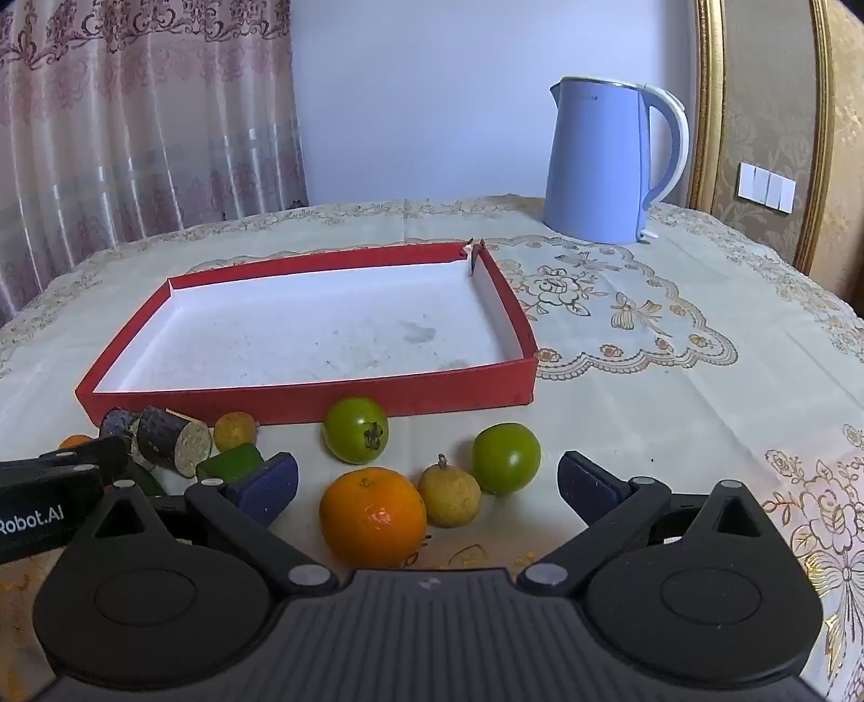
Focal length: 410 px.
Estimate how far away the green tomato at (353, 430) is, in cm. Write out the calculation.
Real size ≈ 3.4 cm
Endpoints: (322, 430), (388, 430)
Size in the image = 388 - 322 = 66 px
Depth = focal length * real size / size in the image = 410 * 3.4 / 66 = 21.1 cm
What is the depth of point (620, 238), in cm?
49.2
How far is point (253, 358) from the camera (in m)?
0.29
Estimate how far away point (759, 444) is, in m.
0.19
